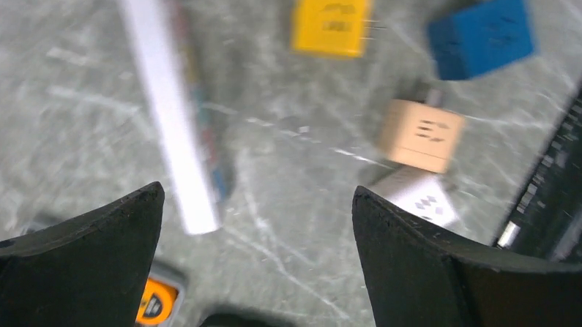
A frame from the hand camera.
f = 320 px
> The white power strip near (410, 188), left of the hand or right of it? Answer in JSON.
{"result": "right"}
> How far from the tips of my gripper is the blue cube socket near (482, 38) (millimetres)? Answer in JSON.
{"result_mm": 246}
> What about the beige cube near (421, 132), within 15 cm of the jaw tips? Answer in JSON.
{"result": false}
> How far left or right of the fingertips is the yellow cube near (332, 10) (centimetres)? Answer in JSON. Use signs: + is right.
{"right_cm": 5.6}
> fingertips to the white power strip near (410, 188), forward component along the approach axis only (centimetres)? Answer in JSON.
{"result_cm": 8.4}
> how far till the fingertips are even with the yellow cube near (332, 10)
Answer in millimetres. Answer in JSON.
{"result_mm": 180}
